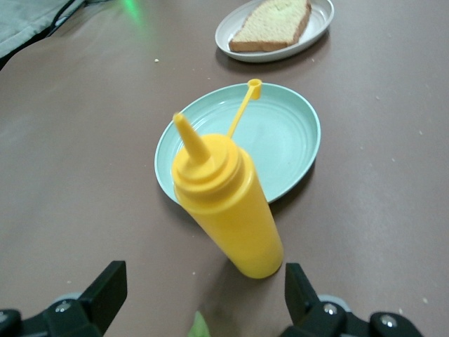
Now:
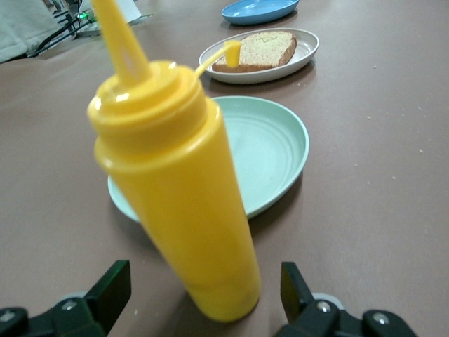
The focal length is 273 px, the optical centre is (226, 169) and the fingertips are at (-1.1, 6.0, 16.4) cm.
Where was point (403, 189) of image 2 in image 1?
[400, 170]
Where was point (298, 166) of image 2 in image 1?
[311, 155]
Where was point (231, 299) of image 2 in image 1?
[262, 266]
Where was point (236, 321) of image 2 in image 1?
[266, 277]
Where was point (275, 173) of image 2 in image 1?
[292, 158]
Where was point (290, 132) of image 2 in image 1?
[304, 118]
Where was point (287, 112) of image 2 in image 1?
[302, 100]
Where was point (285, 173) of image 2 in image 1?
[300, 159]
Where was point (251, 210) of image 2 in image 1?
[274, 197]
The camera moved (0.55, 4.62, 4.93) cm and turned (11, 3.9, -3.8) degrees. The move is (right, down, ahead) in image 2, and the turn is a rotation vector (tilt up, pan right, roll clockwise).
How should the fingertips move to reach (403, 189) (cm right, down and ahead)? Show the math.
Match in image 1: (400, 170)
Lens distortion: small
Without the rotation = (400, 170) rotated by (-11, -3.9, 3.8) degrees = (376, 233)
Disparity in y = 233 - 189 = 44 px
Pixels from centre = 233 - 169 = 64 px
Depth = (focal length * move down - pixels from centre * move ahead) / disparity = (273 * 4.62 - 64 * 4.93) / 44 = (1261.26 - 315.52) / 44 = 945.74 / 44 = 21.5 cm
Right of the camera: about 14.1 cm
Down from the camera: about 1.6 cm
Offset = (right, down, depth) - fingertips = (14.1, 1.6, 21.5) - (-1.1, 6.0, 16.4) = (15.2, -4.4, 5.1) cm
Between the fingers? no
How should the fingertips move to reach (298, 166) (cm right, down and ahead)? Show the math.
Match in image 1: (311, 155)
Lens distortion: small
Without the rotation = (311, 155) rotated by (-11, -3.9, 3.8) degrees = (291, 212)
Disparity in y = 212 - 166 = 46 px
Pixels from centre = 212 - 169 = 43 px
Depth = (focal length * move down - pixels from centre * move ahead) / disparity = (273 * 4.62 - 43 * 4.93) / 46 = (1261.26 - 211.99) / 46 = 1049.27 / 46 = 22.8 cm
Right of the camera = (x - centre x) * depth / focal length = (298 - 226) * 22.8 / 273 = 6.0 cm
Down from the camera = (y - centre y) * depth / focal length = (166 - 169) * 22.8 / 273 = -0.3 cm
Offset = (right, down, depth) - fingertips = (6.0, -0.3, 22.8) - (-1.1, 6.0, 16.4) = (7.1, -6.3, 6.4) cm
Between the fingers? no
